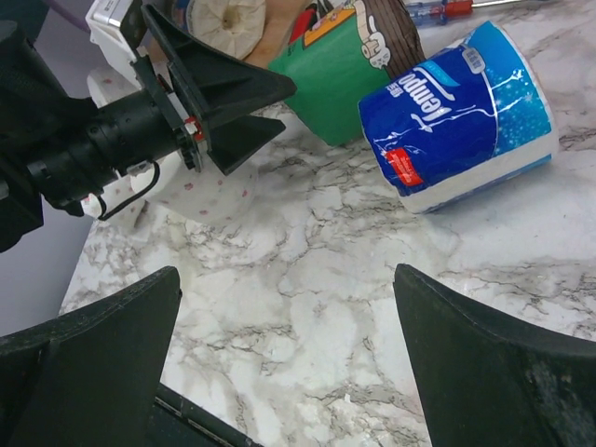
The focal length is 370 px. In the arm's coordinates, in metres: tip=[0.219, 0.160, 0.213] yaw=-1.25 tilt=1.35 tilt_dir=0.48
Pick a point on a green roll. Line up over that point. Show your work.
Green roll: at (365, 42)
Going straight down, the gripper lands at: (431, 331)
Offset right in the picture ≈ 0.012 m (as if seen from straight overhead; perspective puts the point's pixel left of the landing spot)
Offset up in the picture ≈ 0.221 m
Picture right, in the arm's axes = (cos(yaw), sin(yaw)) = (cos(-1.25), sin(-1.25)) = (0.315, -0.949)
Picture up, in the arm's axes = (-sin(yaw), cos(yaw)) = (0.949, 0.315)
Move = offset right × picture right + offset up × picture up = 0.012 × (0.315, -0.949) + 0.221 × (0.949, 0.315) = (0.214, 0.058) m
New position = tip + move = (0.219, 0.160) + (0.214, 0.058) = (0.433, 0.218) m
Distance to move = √(0.214² + 0.058²) = 0.222 m
Lined up before the move (within 0.02 m)? 0.222 ≥ 0.02, so no
